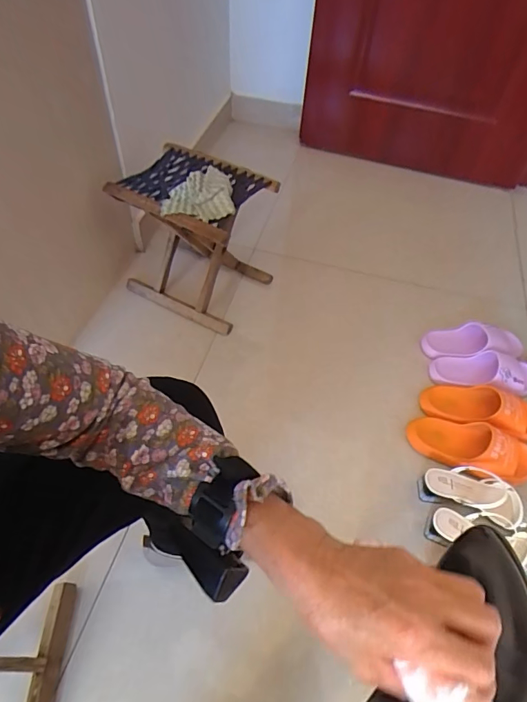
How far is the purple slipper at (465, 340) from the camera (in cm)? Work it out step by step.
Opposite edges: (420, 341), (519, 339)
Real span across the view: about 24.9 cm
Span in pixels = sqrt((519 - 420)^2 + (341 - 339)^2) = 99 px
Focal length: about 440 px
Depth = focal length * real span / span in pixels = 440 * 24.9 / 99 = 110.7 cm
